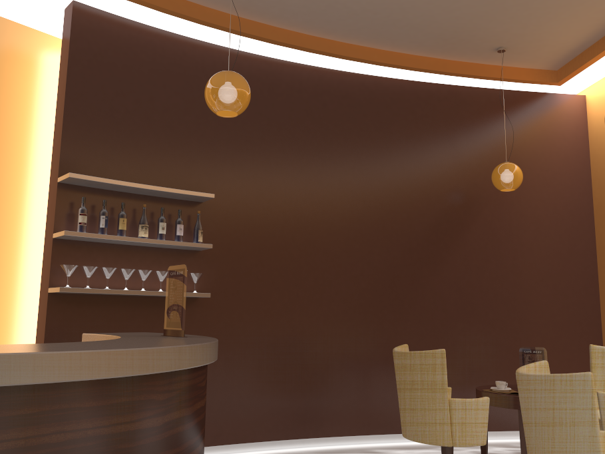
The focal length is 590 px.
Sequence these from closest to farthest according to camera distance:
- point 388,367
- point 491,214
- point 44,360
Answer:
point 44,360, point 388,367, point 491,214

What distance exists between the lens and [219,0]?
17.2ft

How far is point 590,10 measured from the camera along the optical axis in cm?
535

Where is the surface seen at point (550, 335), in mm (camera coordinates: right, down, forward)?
(2639, 1152, 6346)

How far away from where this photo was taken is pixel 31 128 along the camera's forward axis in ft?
17.3

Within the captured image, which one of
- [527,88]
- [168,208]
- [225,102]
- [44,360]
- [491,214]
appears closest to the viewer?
[44,360]

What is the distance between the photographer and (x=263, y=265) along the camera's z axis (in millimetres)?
5601

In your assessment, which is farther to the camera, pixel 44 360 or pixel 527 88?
pixel 527 88

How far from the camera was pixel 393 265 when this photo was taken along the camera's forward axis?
6100mm

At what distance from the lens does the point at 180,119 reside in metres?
5.36

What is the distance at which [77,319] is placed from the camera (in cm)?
464

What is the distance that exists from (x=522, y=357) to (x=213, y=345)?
2967 mm

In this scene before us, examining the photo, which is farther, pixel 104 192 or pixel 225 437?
pixel 225 437

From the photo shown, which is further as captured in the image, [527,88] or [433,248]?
[527,88]

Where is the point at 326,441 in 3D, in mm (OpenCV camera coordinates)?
(230, 2062, 5730)

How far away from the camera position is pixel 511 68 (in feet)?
21.5

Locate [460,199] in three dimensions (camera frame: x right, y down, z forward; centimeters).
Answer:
(170, -30, 639)

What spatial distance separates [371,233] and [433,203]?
80cm

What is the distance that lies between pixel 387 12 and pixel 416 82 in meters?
1.21

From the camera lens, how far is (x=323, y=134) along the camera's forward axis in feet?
19.8

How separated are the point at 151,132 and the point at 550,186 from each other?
14.3 feet

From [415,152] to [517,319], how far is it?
2.08 meters

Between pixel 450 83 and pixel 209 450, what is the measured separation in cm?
465
